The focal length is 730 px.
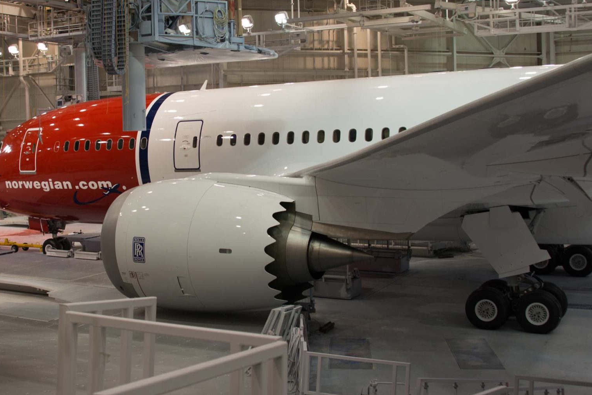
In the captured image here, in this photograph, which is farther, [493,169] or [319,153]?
[319,153]

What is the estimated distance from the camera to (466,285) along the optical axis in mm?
14296

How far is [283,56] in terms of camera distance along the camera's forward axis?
2755 centimetres

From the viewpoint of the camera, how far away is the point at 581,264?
15.2 meters

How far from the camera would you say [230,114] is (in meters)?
12.8

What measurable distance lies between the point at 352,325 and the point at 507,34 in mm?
10713

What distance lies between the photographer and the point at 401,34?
27.4 meters

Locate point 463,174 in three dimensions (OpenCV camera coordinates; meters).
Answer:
(1.97, -0.29, 8.89)

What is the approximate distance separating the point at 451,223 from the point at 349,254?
263 centimetres

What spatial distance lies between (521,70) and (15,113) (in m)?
27.3

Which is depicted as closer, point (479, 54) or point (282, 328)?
point (282, 328)

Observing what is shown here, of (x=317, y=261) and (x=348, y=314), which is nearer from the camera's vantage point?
(x=317, y=261)

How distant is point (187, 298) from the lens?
9.83 meters

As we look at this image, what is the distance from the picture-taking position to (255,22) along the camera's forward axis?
1088 inches

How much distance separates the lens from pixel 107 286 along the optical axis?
13637 mm

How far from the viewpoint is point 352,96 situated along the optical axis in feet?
39.6

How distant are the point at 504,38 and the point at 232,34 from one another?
729 inches

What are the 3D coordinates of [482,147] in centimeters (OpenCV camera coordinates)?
(194, -53, 786)

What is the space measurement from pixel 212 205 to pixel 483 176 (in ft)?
11.4

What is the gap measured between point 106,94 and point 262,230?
70.4 feet

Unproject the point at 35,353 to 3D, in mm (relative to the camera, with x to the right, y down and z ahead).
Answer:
(-3276, 1975, 8965)

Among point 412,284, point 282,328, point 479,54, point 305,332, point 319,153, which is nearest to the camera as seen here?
point 282,328

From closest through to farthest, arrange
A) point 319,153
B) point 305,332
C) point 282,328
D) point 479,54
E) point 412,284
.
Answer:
point 282,328 → point 305,332 → point 319,153 → point 412,284 → point 479,54
